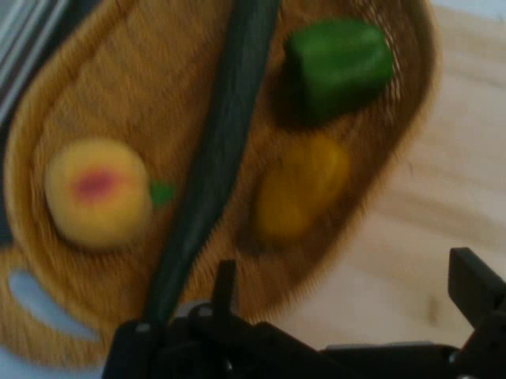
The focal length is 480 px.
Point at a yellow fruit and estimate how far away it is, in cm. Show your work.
Position in the image: (301, 185)
Edges: (254, 236), (342, 145)
Span in pixels = √((342 − 254)² + (236 − 145)²) = 127 px
Real span ≈ 9.4 cm
Distance = focal length × real span / span in pixels = 480 × 9.4 / 127 = 35.5 cm
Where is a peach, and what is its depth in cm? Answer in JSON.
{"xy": [96, 193], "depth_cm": 35.1}
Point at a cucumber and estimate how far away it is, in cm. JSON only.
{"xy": [217, 158], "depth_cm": 36.2}
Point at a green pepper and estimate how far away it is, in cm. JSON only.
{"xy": [339, 65], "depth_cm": 36.8}
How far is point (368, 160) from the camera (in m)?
0.38
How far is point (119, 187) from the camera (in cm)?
35.6
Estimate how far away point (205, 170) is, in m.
0.36
